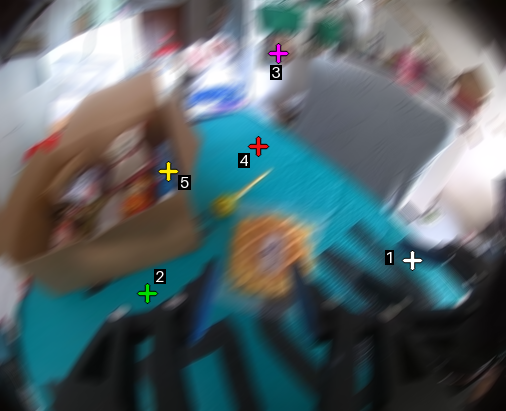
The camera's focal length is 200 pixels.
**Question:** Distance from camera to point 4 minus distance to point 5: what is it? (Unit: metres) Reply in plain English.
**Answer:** About 0.104 metres further away.

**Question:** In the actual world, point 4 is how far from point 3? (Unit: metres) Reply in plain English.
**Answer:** About 1.786 metres.

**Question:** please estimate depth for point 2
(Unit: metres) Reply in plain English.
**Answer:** Point 2 sits about 0.167 metres away.

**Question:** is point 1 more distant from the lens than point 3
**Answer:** nope

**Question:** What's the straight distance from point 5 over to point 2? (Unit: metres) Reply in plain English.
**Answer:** Best guess: 0.153 metres.

